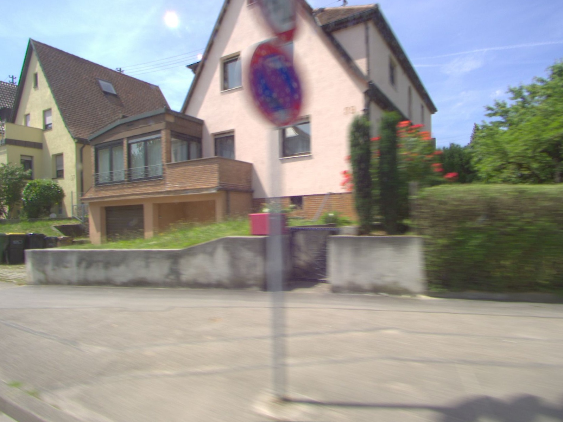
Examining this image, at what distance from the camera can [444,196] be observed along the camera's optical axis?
536cm

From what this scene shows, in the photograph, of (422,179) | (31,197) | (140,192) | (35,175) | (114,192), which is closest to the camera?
(422,179)

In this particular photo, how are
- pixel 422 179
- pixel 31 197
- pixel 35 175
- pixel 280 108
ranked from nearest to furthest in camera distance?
pixel 280 108 < pixel 422 179 < pixel 31 197 < pixel 35 175

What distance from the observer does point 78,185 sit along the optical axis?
1951 cm

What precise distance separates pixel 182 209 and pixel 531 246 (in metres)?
12.6

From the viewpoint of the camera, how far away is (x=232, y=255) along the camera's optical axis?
614cm

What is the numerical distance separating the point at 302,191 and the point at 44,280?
756cm

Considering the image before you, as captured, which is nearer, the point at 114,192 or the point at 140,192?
the point at 140,192

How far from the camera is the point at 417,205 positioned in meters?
5.54

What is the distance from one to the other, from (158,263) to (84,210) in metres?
12.2

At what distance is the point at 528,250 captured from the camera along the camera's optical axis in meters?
5.09

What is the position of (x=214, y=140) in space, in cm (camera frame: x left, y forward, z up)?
(273, 1421, 275)

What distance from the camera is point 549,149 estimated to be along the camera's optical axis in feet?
43.3

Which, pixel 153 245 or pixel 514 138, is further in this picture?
pixel 514 138

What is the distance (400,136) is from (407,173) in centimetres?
85

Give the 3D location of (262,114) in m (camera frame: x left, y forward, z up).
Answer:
(0.12, 2.32, 0.62)

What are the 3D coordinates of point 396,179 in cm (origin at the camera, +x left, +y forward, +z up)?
(-194, 579, 51)

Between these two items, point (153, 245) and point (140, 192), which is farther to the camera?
point (140, 192)

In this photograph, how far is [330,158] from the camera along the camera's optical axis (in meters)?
11.3

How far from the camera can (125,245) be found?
711 centimetres

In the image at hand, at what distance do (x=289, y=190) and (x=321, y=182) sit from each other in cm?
121

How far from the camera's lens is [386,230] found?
235 inches

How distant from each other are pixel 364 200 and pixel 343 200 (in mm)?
5199
